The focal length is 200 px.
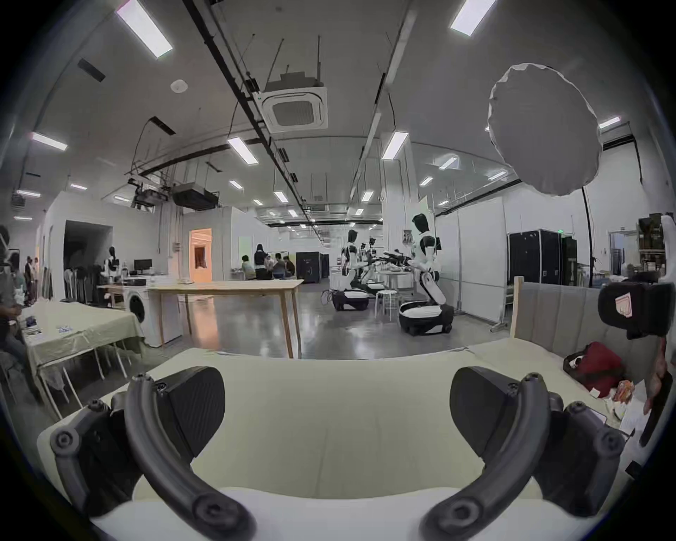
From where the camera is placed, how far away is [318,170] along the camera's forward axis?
7.996m

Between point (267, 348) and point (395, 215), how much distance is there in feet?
16.860

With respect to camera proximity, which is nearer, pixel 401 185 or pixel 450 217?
pixel 450 217

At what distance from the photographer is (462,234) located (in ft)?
9.497

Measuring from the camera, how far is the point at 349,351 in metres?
2.036

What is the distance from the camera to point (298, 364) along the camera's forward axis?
2.902 feet

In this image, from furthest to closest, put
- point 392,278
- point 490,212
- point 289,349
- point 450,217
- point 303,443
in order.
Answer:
1. point 392,278
2. point 450,217
3. point 490,212
4. point 289,349
5. point 303,443

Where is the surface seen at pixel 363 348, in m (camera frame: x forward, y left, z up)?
(2.098, -0.275, -0.856)

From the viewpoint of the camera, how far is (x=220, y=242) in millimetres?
6175

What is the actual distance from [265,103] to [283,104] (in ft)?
0.849

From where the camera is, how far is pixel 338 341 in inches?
92.19

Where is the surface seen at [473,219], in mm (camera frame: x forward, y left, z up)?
(2586, -2085, 792)

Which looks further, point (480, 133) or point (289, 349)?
point (480, 133)

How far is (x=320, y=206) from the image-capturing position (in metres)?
8.912

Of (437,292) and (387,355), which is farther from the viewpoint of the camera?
(437,292)

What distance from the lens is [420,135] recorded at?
534.4 centimetres

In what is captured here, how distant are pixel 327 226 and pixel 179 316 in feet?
23.206

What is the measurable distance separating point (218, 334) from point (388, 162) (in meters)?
6.369

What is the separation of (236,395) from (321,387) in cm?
33.1

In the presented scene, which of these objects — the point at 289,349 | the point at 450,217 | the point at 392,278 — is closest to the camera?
the point at 289,349

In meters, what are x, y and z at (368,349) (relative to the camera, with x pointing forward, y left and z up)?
(2.037, -0.321, -0.850)

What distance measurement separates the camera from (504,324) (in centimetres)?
205.1

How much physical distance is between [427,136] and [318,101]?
198.58 inches
